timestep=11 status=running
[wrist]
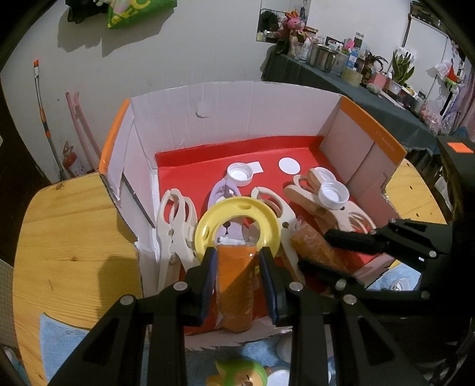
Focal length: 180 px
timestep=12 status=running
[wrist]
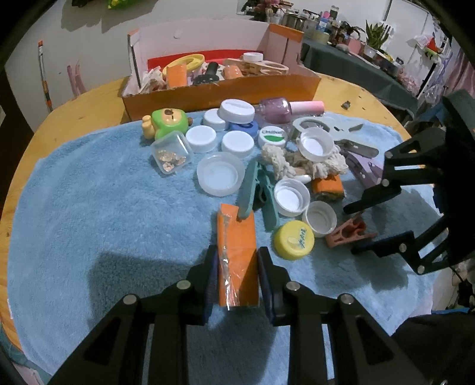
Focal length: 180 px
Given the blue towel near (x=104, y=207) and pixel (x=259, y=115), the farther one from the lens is pixel (x=259, y=115).
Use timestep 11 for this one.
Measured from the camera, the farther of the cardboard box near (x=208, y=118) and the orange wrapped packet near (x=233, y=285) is the cardboard box.
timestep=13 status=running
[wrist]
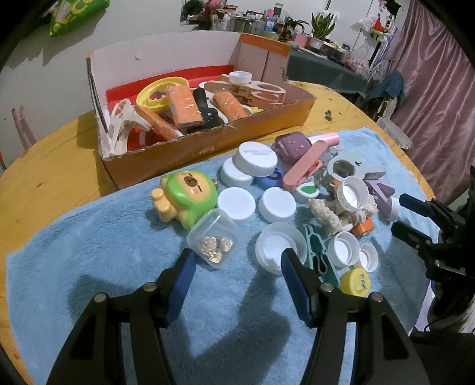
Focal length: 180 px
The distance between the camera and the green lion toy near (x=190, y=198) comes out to twelve centimetres.
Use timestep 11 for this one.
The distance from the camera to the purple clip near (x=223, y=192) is nineteen centimetres.
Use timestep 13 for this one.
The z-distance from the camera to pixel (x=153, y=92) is nineteen centimetres.
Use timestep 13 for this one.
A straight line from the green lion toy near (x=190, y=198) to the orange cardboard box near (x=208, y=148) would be seven centimetres long.
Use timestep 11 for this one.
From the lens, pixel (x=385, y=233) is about eleven centimetres away.
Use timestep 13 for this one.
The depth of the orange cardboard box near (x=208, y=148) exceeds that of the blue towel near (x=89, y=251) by six centimetres.
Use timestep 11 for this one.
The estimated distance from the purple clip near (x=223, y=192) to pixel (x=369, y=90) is ninety-three centimetres.
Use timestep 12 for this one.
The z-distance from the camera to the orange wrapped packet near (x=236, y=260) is eleven centimetres.
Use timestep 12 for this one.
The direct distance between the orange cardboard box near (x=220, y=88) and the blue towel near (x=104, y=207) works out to eighteen centimetres.
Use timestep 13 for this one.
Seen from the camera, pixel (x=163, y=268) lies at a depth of twelve centimetres.
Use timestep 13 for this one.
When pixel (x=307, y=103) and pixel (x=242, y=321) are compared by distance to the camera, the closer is pixel (x=242, y=321).
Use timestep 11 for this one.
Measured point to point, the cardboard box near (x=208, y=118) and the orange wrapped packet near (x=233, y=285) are seventeen centimetres apart.
